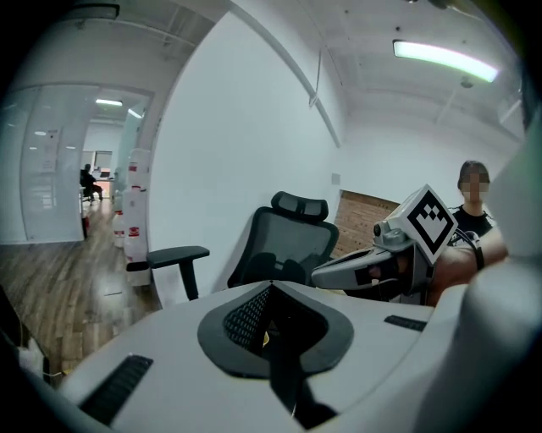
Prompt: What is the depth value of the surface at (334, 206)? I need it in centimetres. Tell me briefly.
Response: In this image, the depth of the surface at (334, 206) is roughly 215.8 cm.

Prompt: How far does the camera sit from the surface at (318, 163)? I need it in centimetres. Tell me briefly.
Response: The range from the camera to the surface at (318, 163) is 137.3 cm.

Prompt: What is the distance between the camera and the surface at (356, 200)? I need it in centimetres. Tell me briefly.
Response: The depth of the surface at (356, 200) is 199.0 cm.

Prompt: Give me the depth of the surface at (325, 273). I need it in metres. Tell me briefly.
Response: The distance from the camera to the surface at (325, 273) is 0.151 m.

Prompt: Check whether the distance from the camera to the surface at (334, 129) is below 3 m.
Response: yes

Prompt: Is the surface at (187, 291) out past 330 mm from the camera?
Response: yes

